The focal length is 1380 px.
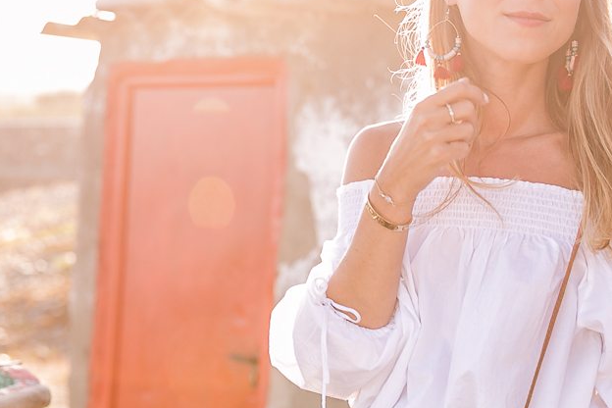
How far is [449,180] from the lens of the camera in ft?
6.84

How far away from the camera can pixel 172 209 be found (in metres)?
6.90

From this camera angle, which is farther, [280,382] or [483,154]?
[280,382]

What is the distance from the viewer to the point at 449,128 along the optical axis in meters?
1.92

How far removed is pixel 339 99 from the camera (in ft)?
20.8

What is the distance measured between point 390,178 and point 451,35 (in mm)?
354

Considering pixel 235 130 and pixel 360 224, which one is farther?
pixel 235 130

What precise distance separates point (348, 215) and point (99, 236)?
5.14m

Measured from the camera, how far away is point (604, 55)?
2.10m

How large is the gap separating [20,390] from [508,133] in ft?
7.98

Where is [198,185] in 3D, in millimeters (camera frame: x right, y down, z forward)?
(-530, -89, 6831)

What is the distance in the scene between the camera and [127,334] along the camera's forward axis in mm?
6998

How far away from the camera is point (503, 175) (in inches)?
82.8

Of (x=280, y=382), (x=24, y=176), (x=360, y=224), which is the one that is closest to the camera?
(x=360, y=224)

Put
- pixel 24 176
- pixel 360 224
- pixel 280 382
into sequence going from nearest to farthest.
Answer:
pixel 360 224, pixel 280 382, pixel 24 176

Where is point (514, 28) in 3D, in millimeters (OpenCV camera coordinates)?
(299, -251, 2050)

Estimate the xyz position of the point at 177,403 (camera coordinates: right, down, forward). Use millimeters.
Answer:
(-640, 992, 6819)

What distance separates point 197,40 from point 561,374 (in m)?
5.03

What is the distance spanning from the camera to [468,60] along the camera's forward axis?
7.10 ft

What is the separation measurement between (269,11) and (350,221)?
4.49 metres

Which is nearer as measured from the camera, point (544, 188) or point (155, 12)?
point (544, 188)

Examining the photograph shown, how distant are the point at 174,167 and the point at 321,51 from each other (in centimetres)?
101

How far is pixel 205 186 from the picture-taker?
22.4ft
